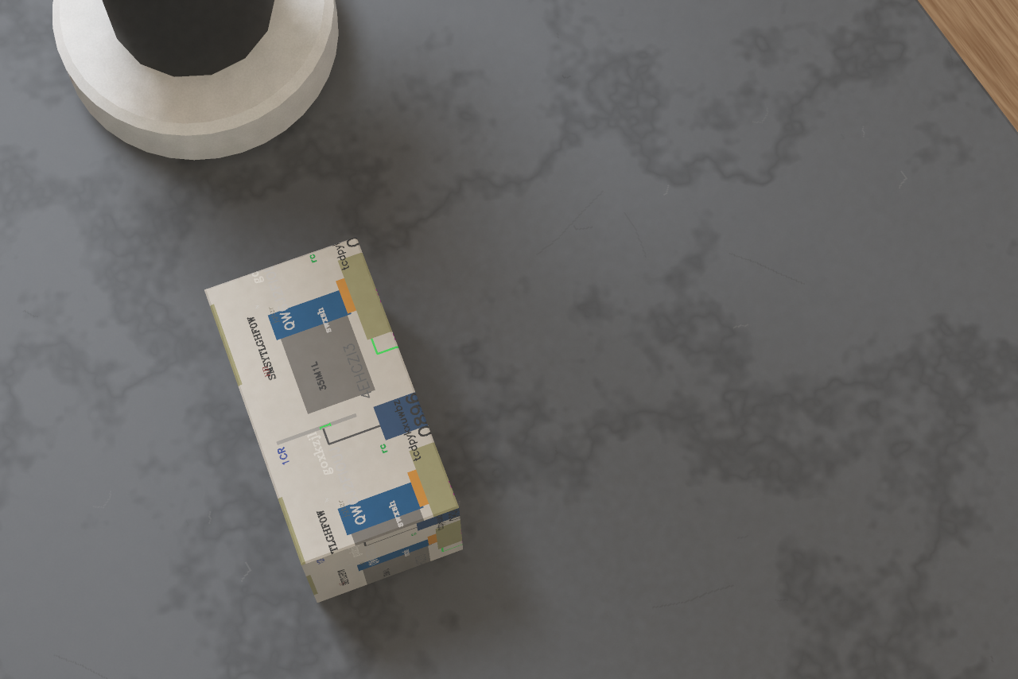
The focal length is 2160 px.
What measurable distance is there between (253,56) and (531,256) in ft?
0.499

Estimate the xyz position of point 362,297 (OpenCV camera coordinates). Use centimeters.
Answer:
(-6.0, -1.7, 88.2)

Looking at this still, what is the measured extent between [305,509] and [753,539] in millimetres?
200

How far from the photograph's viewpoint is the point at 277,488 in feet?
2.810

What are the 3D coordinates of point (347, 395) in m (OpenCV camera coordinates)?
(-0.065, 0.023, 0.869)

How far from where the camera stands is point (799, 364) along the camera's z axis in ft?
3.121

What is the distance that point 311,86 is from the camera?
3.190 ft

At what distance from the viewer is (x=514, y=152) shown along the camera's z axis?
3.226 ft

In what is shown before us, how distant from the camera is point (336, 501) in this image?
0.855m

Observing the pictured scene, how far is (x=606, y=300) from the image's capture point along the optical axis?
0.961m

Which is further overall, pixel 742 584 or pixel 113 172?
pixel 113 172

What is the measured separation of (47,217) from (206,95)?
0.093 meters

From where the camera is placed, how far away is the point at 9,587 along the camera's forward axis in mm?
920

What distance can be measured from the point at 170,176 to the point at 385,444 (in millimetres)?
195

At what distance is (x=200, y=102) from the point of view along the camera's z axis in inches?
37.52

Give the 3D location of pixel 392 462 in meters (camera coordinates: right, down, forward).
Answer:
(-0.046, 0.049, 0.860)

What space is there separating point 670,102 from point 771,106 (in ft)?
0.153

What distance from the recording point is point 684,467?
0.936 meters

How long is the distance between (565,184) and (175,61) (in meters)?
0.182
